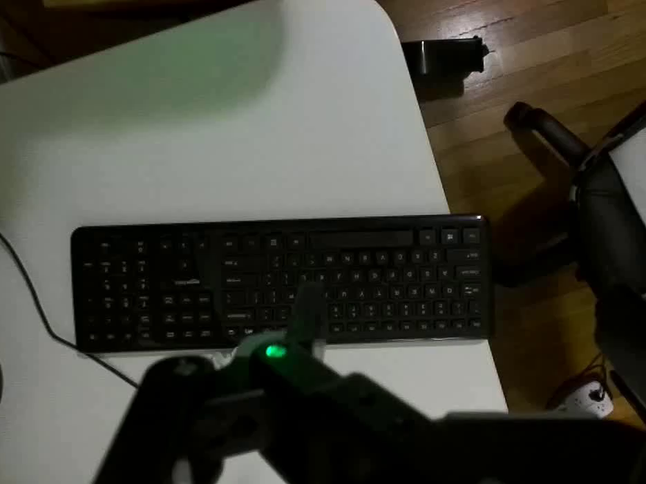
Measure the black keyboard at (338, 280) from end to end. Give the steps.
True span ≈ 45.1 cm
Endpoints: (73, 290), (489, 275)
Span in pixels = √((489 - 73)² + (290 - 275)²) = 416 px
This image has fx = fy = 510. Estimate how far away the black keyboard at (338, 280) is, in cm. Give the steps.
Depth = focal length · true span / span in pixels = 510 · 45.1 / 416 = 55.3 cm
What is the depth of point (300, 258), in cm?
54.5
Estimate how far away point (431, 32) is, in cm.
124.4
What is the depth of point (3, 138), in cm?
54.2
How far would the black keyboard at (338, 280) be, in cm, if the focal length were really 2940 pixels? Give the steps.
Depth = focal length · true span / span in pixels = 2940 · 45.1 / 416 = 318.7 cm
